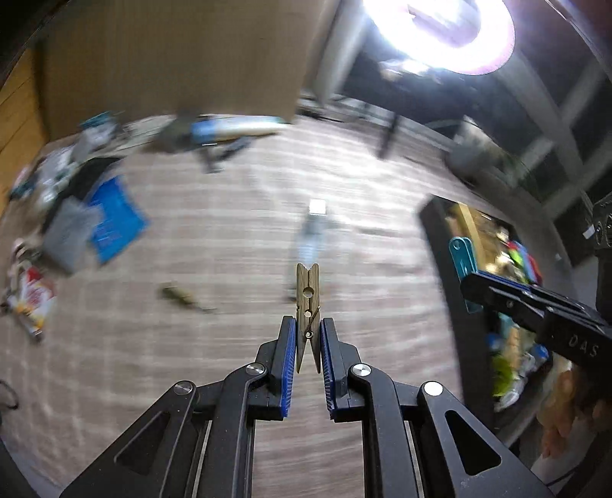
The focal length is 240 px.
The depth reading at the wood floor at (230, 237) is 24 cm.
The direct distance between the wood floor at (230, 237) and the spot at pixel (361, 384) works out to 20 cm.
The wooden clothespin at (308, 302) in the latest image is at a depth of 12 cm.
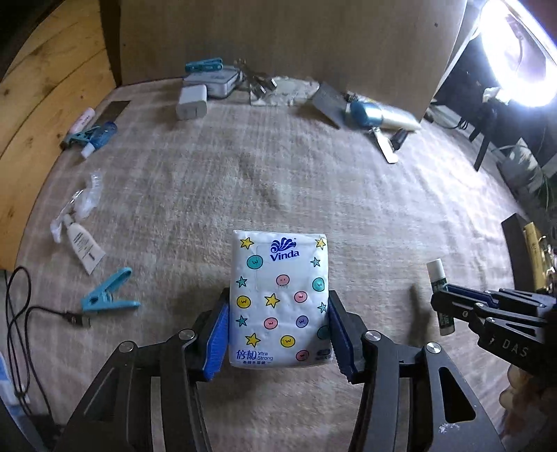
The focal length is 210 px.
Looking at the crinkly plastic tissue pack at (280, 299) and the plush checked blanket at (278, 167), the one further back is the plush checked blanket.
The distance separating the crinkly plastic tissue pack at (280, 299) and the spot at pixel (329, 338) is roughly 3 cm.
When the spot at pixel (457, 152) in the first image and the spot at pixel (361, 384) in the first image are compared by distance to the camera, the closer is the spot at pixel (361, 384) in the first image.
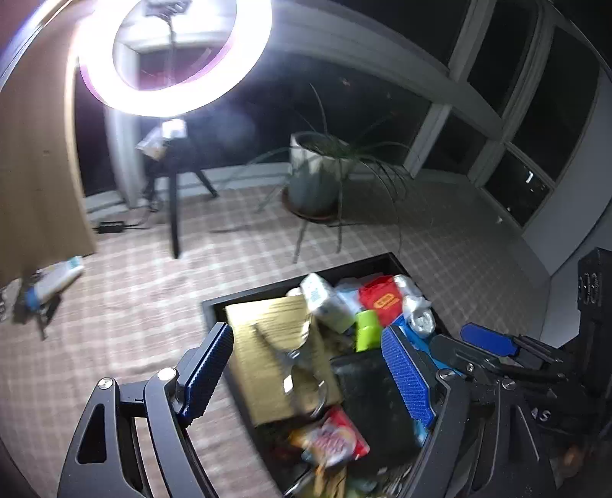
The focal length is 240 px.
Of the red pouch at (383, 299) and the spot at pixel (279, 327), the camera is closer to the spot at pixel (279, 327).
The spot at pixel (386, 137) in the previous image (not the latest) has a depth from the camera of 24 cm.
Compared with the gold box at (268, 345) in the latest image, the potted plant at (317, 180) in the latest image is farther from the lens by 20 cm.
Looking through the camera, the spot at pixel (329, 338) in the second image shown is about 10 cm away.
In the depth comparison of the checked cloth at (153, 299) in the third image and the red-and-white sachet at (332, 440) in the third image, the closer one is the red-and-white sachet.
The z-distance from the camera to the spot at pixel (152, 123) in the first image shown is 27 cm.
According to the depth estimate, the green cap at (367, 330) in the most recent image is 24 cm from the camera.
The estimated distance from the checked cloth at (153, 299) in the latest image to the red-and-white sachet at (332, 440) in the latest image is 28 cm.
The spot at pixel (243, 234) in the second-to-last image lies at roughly 11 cm from the camera.
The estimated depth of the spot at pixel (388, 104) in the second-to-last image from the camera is 28 cm.
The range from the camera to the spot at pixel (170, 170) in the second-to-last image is 17 cm.
